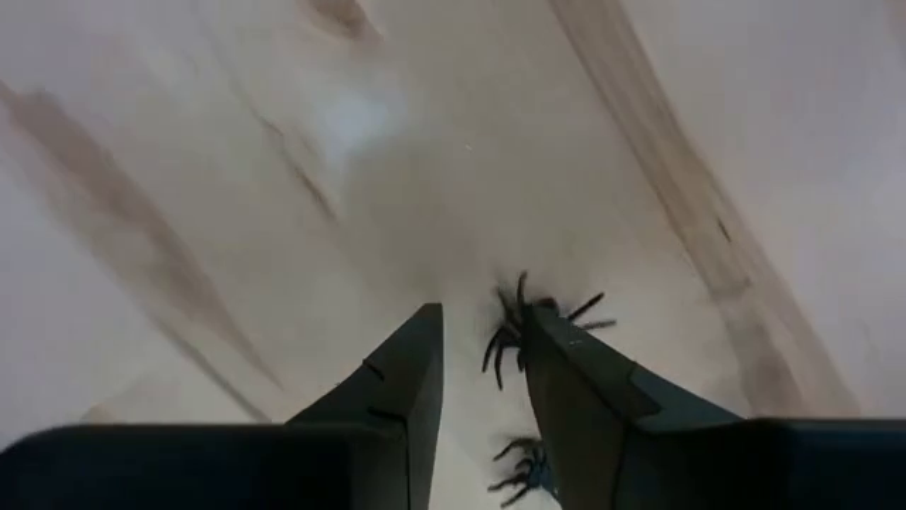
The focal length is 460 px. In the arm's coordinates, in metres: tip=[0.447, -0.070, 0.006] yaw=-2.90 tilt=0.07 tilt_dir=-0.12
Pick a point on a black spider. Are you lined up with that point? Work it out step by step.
Black spider: pixel (513, 325)
Spot straight below the gripper: (494, 316)
Error right in the picture ≈ 0.004 m
Error up in the picture ≈ -0.003 m
Picture right, in the arm's axes = (cos(yaw), sin(yaw)) = (cos(-2.90), sin(-2.90)) = (-0.971, -0.239)
Picture up, in the arm's axes = (-sin(yaw), cos(yaw)) = (0.239, -0.971)
Move = error right · picture right + error up · picture up = 0.004 · (-0.971, -0.239) + (-0.003) · (0.239, -0.971) = (-0.005, 0.002) m
New position = tip + move = (0.447, -0.070) + (-0.005, 0.002) = (0.442, -0.068) m
Length of the move = √((-0.005)² + 0.002²) = 0.005 m
Lined up (within 0.02 m)? 0.005 < 0.02, so yes
